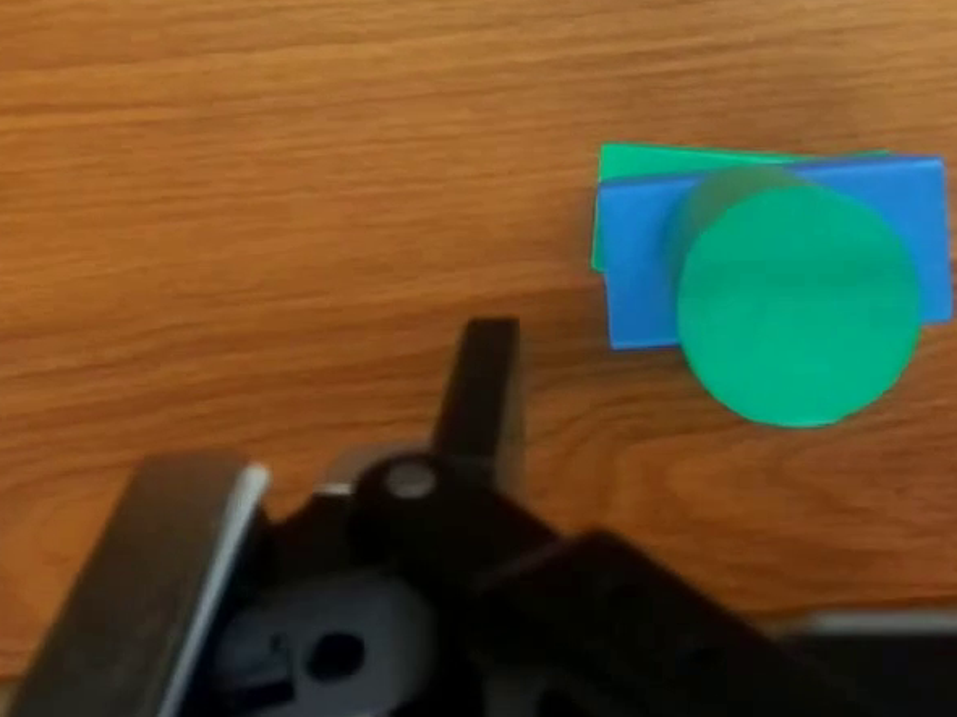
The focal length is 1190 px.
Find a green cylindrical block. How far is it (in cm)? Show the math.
Position in the image: (789, 256)
Edges: (794, 173), (794, 426)
Span in the image = 426 - 173 = 253 px
Physical span ~ 3.1 cm
Depth = focal length * physical span / span in the image = 1190 * 3.1 / 253 = 14.6 cm
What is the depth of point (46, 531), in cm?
32.6
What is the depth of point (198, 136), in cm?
31.6
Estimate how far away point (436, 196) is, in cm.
31.7
